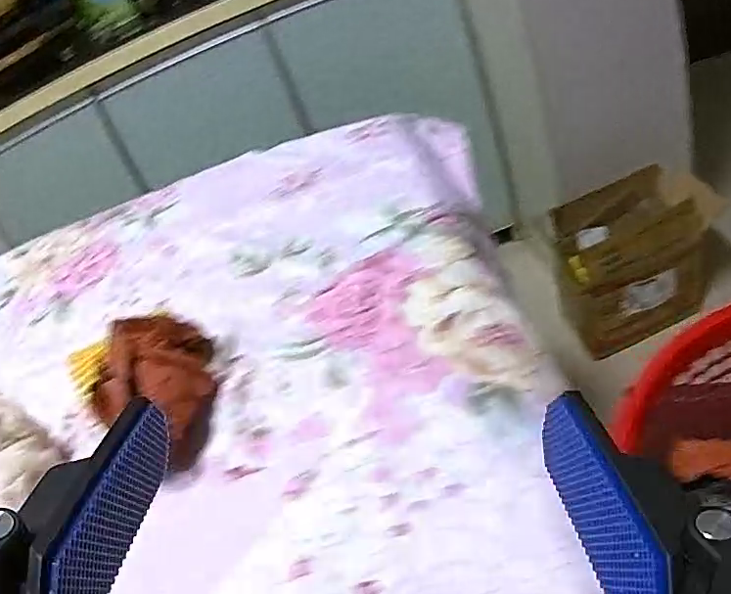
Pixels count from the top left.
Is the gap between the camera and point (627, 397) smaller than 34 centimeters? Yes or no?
Yes.
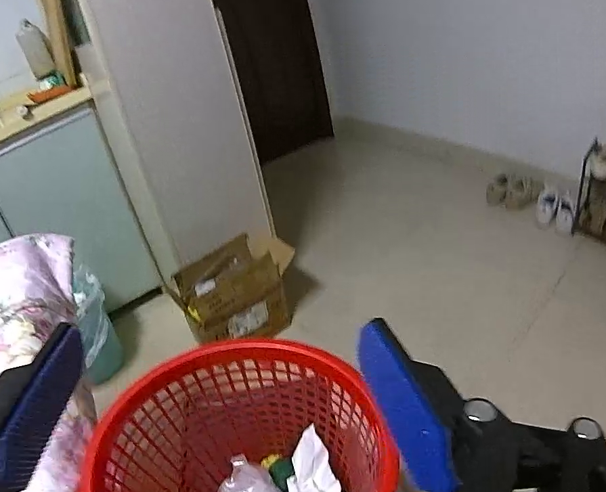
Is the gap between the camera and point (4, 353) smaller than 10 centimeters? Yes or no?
No.
